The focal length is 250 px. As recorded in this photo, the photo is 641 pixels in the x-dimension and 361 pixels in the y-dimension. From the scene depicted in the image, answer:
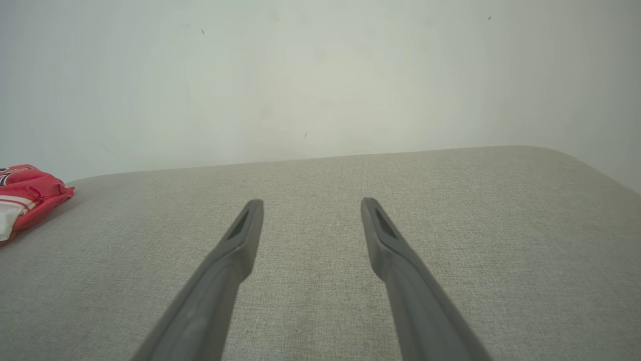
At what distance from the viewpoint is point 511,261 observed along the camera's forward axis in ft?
0.674

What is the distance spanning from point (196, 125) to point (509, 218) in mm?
669

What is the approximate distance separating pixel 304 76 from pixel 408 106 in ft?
0.786

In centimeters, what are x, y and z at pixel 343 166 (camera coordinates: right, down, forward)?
(3.4, -5.7, 40.3)

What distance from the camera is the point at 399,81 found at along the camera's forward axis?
0.519m

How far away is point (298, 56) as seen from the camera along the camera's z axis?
517 mm

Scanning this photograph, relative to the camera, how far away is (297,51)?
0.512m

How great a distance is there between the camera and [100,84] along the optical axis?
1.920 feet

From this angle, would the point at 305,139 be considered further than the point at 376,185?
Yes

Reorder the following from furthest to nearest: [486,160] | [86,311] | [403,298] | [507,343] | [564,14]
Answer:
[564,14] > [486,160] > [86,311] > [507,343] > [403,298]

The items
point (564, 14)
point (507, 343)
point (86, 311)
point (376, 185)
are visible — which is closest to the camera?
point (507, 343)

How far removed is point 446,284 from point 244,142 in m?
0.569

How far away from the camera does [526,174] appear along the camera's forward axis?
1.063 feet

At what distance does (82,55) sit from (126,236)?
58.4 centimetres

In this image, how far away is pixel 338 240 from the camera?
248 millimetres

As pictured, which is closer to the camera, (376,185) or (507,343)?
(507,343)

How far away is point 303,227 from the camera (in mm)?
271

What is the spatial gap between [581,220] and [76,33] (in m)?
0.987

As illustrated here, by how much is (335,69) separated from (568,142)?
0.555 metres

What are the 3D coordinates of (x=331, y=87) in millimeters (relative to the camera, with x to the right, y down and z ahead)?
(19, -252, 540)

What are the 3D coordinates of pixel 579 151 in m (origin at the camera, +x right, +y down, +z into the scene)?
(0.600, -0.115, 0.543)

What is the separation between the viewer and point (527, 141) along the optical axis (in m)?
0.548

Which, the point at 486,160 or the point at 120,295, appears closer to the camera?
the point at 120,295
